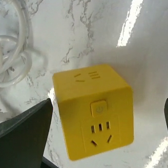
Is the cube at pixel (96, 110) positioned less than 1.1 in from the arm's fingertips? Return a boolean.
true
